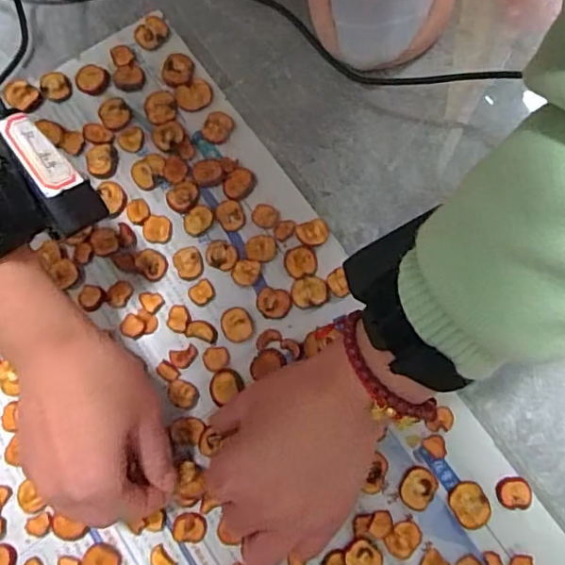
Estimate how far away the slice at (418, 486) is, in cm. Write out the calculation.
Opposite edges: (428, 470), (407, 507)
Actual size ≈ 2.7 cm
Size in the image = √((428 - 407)² + (507 - 470)²) = 43 px
Focal length ≈ 570 px
Distance = focal length · actual size / size in the image = 570 · 2.7 / 43 = 35.8 cm
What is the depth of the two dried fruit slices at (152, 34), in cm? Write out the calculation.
Opposite edges: (136, 43), (166, 22)
Actual size ≈ 2.8 cm
Size in the image = √((166 - 136)² + (43 - 22)²) = 37 px
Distance = focal length · actual size / size in the image = 570 · 2.8 / 37 = 43.1 cm
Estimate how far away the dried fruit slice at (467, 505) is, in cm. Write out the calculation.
Opposite edges: (458, 483), (482, 526)
Actual size ≈ 3.1 cm
Size in the image = √((482 - 458)² + (526 - 483)²) = 49 px
Distance = focal length · actual size / size in the image = 570 · 3.1 / 49 = 36.1 cm
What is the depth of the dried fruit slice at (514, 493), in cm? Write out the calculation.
Opposite edges: (495, 493), (532, 493)
Actual size ≈ 2.3 cm
Size in the image = 532 - 495 = 37 px
Distance = focal length · actual size / size in the image = 570 · 2.3 / 37 = 35.4 cm
